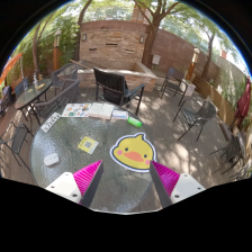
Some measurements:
The camera sees the open booklets near x=90, y=110 at a depth of 0.62 m.
Relative to the camera, the table near x=142, y=133 sits at a depth of 0.59 m.
The chairs near x=117, y=87 sits deeper in the scene than the duck mat near x=133, y=149, by 0.52 m.
Looking through the camera, the wall near x=113, y=43 is about 2.72 m away.
Between the surface at x=203, y=153 and the yellow note near x=88, y=144, the nearer to the camera turns out to be the yellow note near x=88, y=144.
